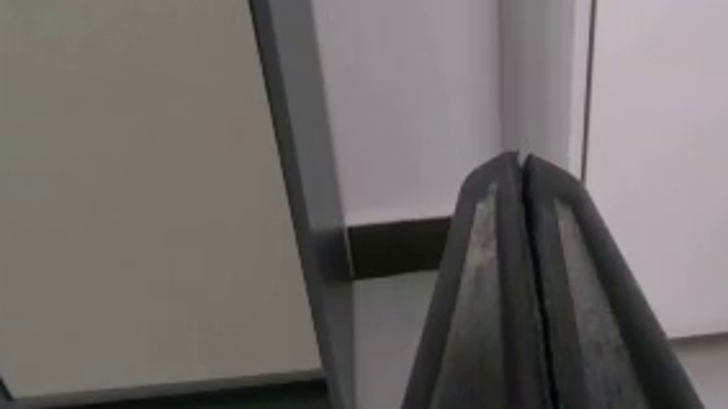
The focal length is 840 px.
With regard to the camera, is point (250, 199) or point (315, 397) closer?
point (250, 199)

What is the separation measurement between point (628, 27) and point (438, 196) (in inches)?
13.99

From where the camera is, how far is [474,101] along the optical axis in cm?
68.5

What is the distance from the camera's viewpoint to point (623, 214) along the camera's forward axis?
474mm

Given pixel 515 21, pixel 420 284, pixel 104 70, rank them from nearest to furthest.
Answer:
pixel 104 70 < pixel 515 21 < pixel 420 284

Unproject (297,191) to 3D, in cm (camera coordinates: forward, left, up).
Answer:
(45.6, 3.5, 0.7)

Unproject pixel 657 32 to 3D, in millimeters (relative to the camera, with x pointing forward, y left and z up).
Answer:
(404, -145, 85)

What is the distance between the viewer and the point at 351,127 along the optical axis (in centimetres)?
69.7

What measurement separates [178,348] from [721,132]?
34.1 cm

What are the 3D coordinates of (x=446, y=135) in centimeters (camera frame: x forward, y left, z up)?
(70.4, -7.1, 5.8)

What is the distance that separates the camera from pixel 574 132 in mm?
439

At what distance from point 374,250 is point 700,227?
347 mm

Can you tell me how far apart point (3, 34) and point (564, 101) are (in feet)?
0.895

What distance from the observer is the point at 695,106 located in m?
0.431

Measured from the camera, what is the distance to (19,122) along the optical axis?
42.1cm

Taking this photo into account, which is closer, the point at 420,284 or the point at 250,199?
the point at 250,199

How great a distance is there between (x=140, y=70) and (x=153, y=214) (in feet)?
0.282

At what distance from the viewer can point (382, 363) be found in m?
0.703

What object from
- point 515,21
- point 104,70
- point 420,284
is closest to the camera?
point 104,70

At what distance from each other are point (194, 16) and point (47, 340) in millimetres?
230

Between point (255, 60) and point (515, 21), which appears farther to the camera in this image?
point (515, 21)

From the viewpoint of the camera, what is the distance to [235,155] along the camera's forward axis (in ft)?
1.440

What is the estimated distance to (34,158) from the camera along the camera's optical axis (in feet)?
1.421
